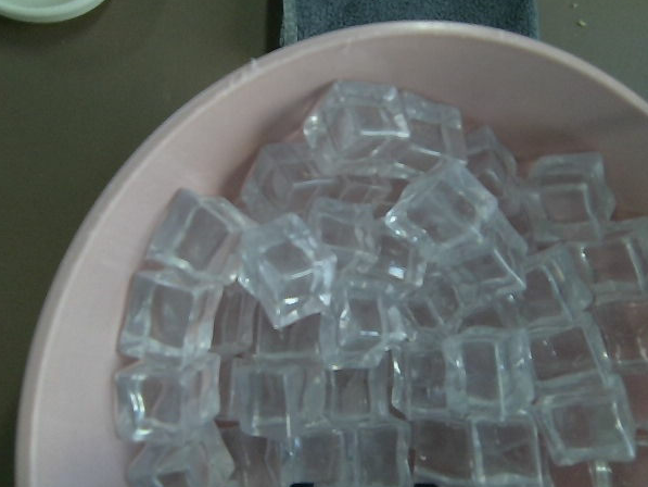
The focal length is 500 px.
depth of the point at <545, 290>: 17.2 centimetres.
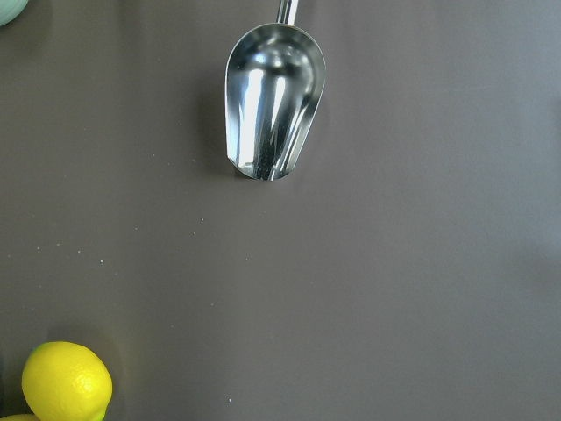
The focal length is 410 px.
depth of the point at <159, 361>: 40.6 centimetres.
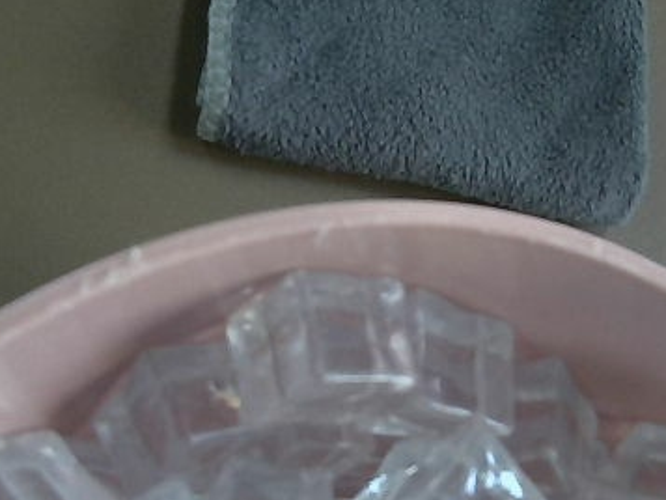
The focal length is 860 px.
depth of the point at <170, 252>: 11.0 centimetres.
